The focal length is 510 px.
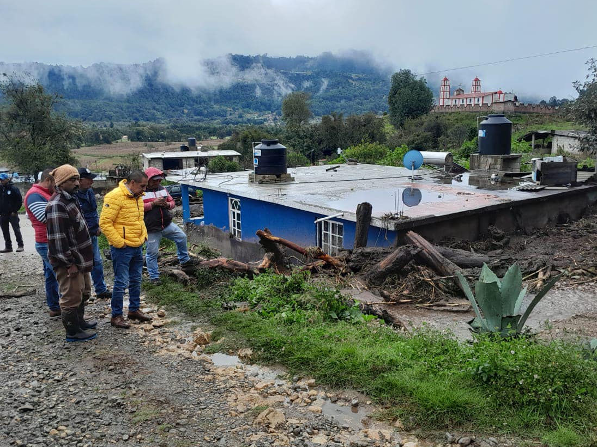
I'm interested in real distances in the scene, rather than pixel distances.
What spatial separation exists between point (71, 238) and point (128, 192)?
1.00 metres

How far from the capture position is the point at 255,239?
49.5 feet

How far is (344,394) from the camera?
13.9 feet

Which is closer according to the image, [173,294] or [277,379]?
[277,379]

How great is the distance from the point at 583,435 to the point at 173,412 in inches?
116

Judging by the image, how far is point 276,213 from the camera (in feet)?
45.1

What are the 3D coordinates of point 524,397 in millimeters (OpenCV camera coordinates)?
(1670, 1287, 3725)

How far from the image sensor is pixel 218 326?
231 inches

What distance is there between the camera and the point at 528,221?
13258mm

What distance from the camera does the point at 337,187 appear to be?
15572mm

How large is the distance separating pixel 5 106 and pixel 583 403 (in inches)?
1850

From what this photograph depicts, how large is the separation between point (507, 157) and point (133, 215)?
13.5 metres

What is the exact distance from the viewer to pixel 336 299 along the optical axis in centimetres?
618

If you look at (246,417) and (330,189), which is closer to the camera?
(246,417)

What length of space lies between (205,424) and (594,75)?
1575 cm

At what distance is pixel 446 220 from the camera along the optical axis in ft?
35.9

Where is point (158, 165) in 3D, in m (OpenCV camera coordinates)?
(-11.94, -4.99, 43.25)

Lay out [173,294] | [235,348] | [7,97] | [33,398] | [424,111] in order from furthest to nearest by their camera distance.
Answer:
[424,111]
[7,97]
[173,294]
[235,348]
[33,398]

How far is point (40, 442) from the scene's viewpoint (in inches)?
140

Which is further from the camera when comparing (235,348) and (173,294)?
(173,294)

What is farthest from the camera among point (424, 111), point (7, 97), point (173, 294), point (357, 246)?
point (424, 111)

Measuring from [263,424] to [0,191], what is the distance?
10.1 metres

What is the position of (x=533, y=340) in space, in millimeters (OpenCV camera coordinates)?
(2190, 1088, 4701)
